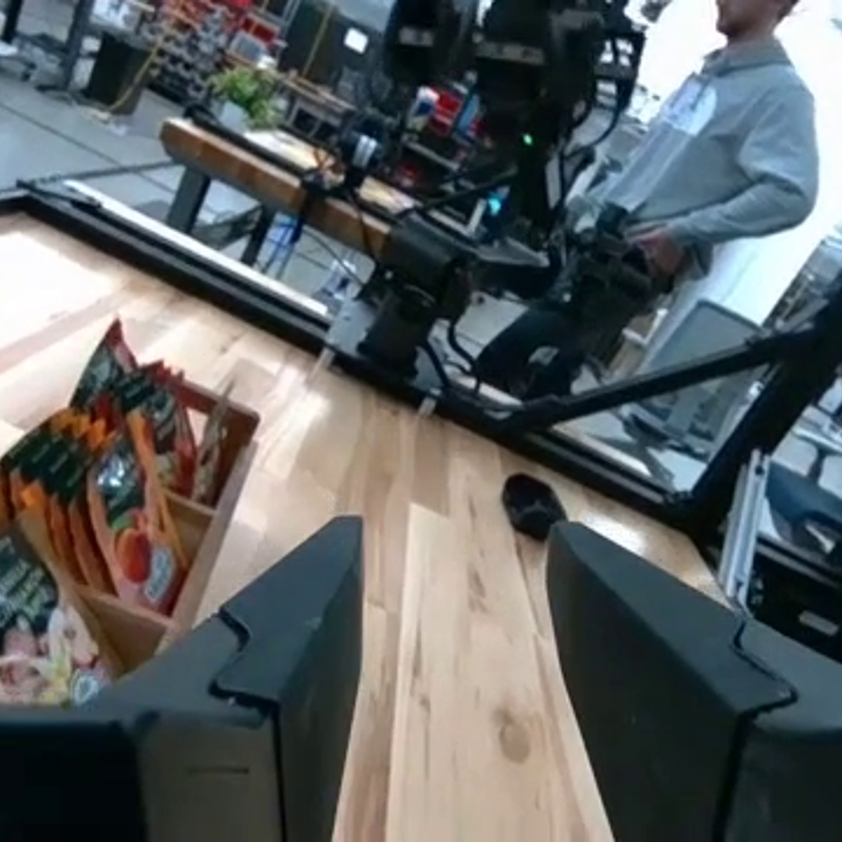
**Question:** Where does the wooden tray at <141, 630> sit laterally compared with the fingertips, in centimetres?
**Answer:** left: 10.4

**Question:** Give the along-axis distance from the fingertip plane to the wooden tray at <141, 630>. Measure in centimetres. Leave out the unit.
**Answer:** 13.2

